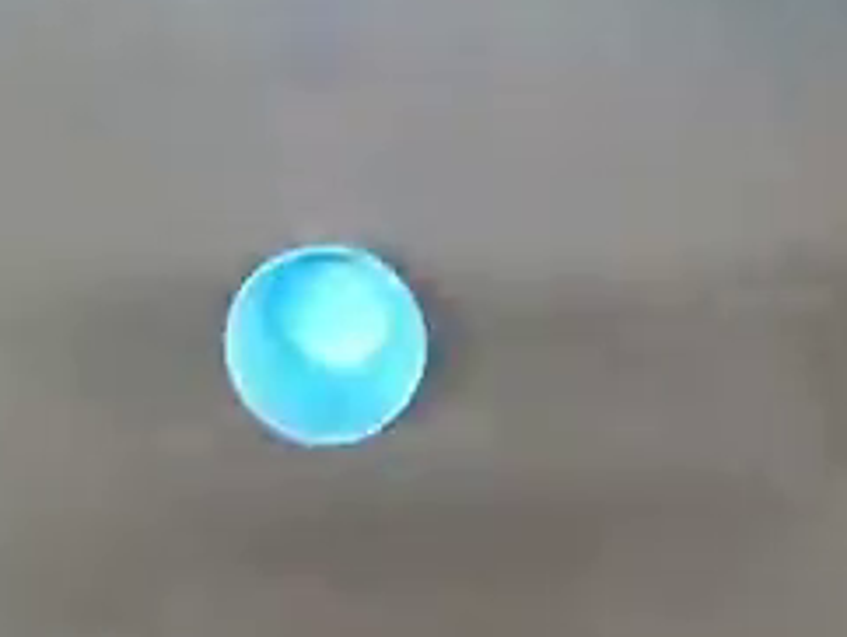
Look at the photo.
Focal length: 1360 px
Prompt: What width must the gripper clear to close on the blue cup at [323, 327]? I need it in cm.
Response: roughly 8.2 centimetres

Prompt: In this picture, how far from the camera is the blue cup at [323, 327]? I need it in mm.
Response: It's about 593 millimetres away.

